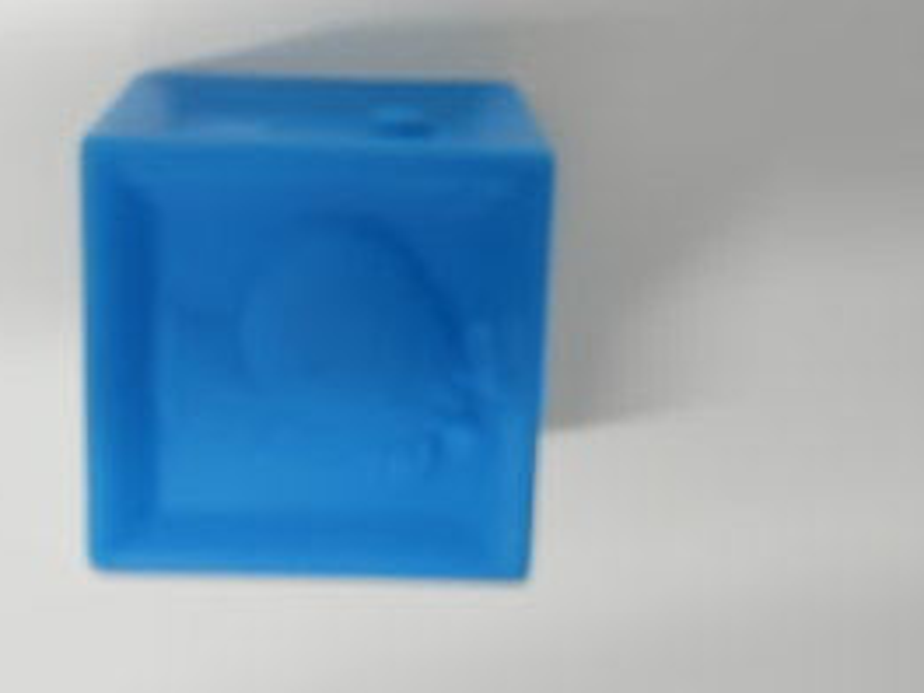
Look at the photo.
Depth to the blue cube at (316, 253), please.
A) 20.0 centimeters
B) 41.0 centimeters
A
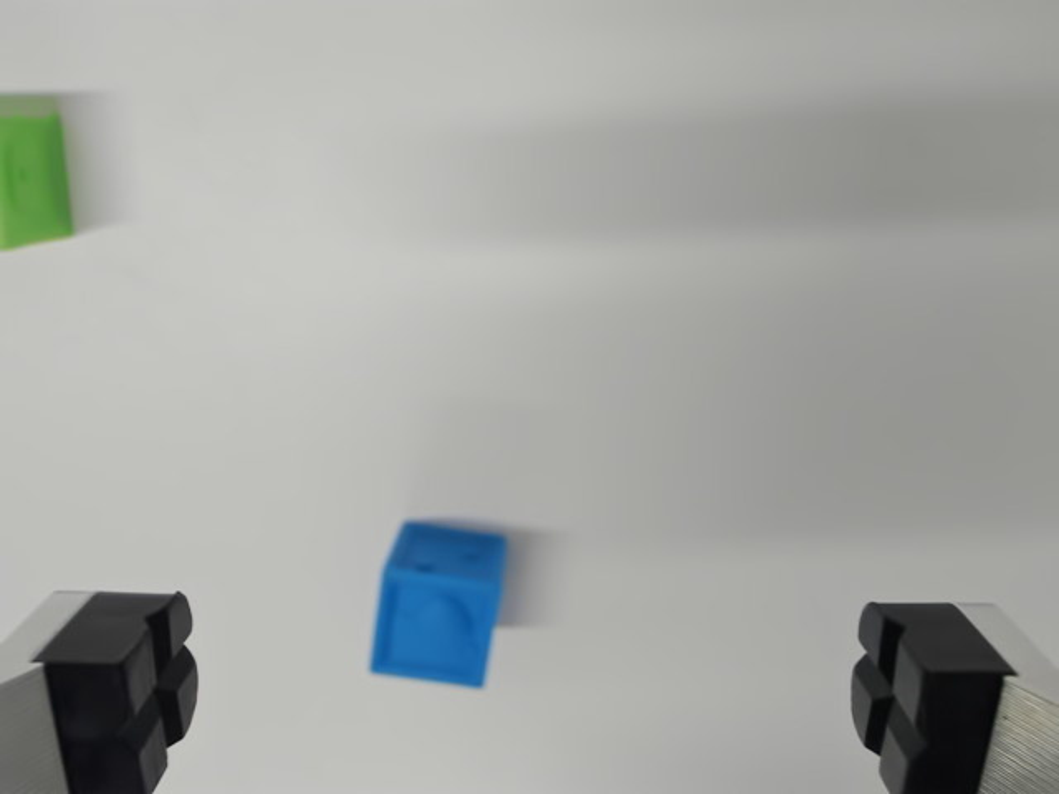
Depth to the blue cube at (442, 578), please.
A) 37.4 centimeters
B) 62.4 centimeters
A
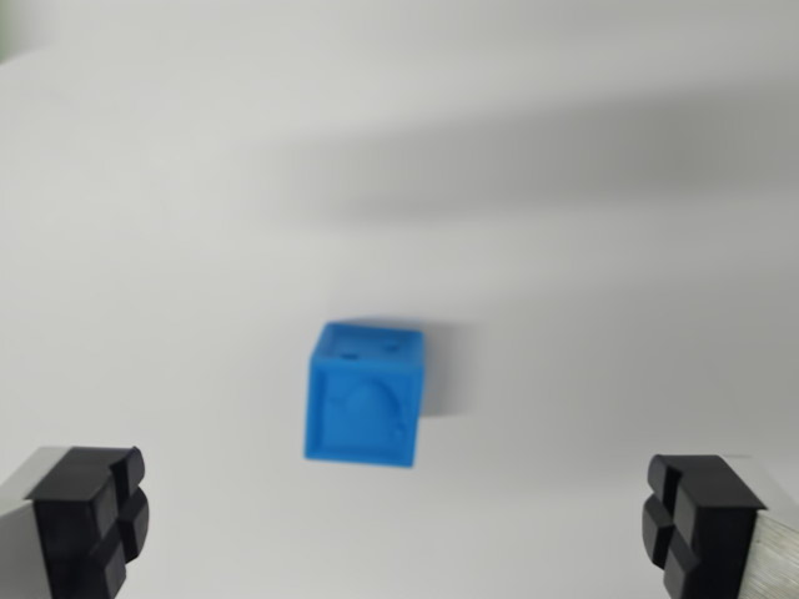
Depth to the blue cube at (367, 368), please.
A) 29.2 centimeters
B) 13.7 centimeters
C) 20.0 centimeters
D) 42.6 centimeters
A
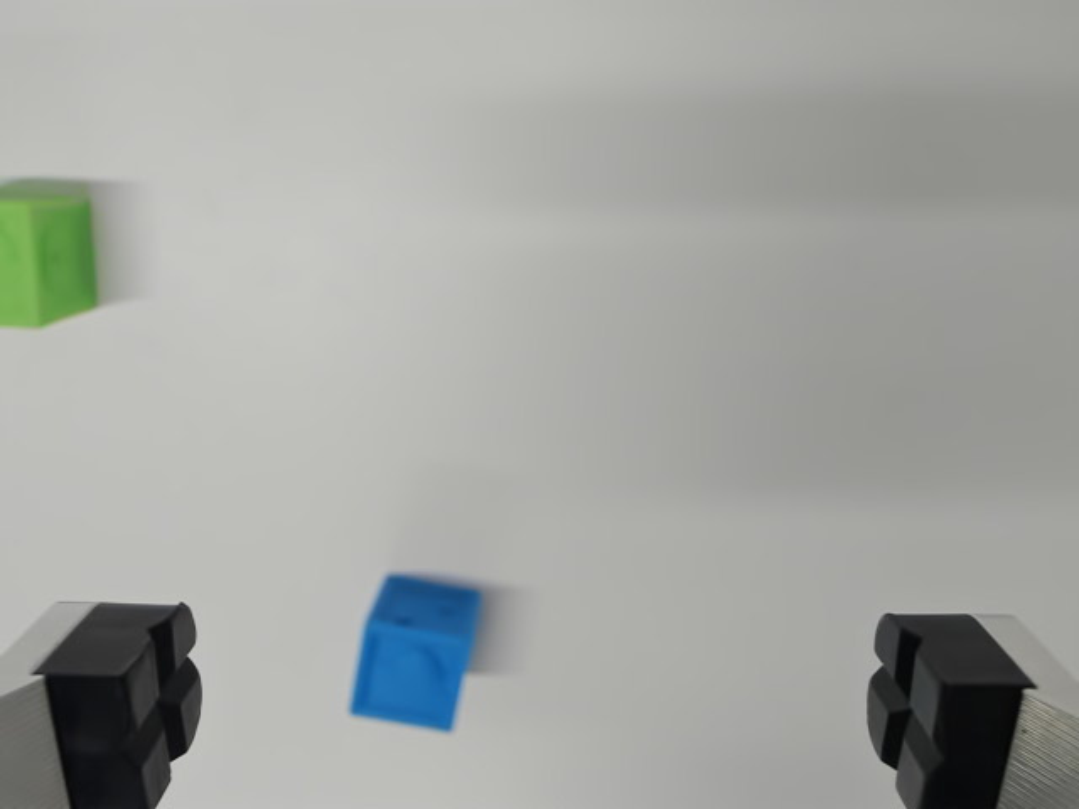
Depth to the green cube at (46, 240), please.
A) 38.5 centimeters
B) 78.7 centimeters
A
